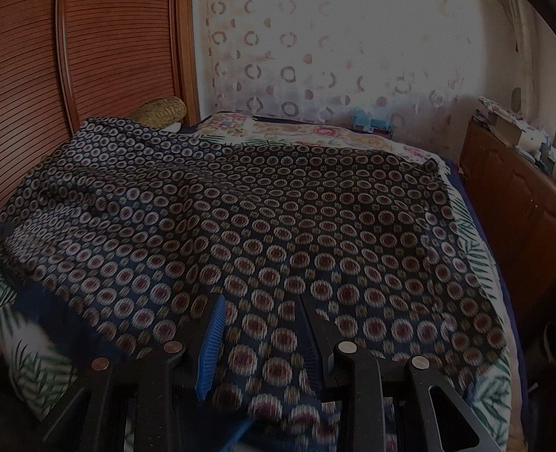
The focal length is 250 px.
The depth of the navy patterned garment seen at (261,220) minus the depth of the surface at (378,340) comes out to 0.077 m.
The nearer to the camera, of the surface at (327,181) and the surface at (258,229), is the surface at (258,229).
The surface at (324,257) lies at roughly 0.204 m from the camera.
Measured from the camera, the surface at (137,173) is 0.289 m away.
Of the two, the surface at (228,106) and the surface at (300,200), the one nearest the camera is the surface at (300,200).
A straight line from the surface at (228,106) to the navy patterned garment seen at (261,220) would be 2.246 m long.
